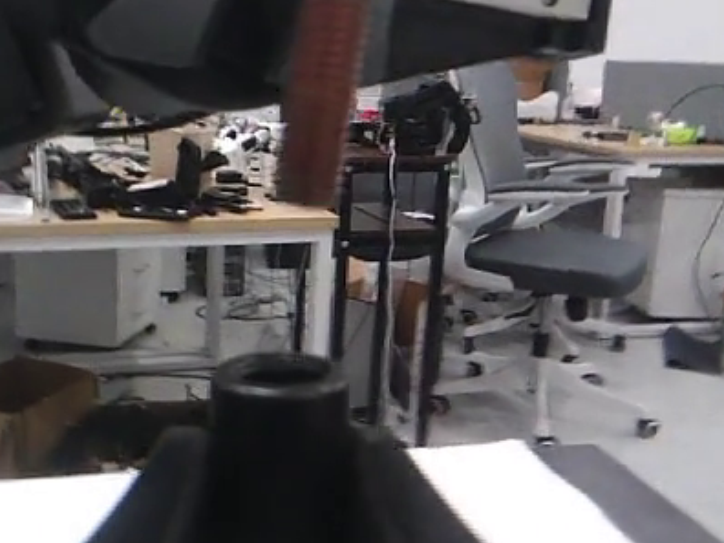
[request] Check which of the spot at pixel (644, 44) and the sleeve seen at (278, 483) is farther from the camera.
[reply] The spot at pixel (644, 44).
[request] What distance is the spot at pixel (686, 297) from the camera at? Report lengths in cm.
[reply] 372.6 centimeters.
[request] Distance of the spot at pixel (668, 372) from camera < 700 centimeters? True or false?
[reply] True.
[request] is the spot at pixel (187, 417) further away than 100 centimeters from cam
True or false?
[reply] True.
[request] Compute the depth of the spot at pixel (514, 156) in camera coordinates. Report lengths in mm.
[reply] 2852 millimeters.
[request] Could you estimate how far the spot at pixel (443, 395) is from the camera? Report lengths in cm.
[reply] 291.7 centimeters.
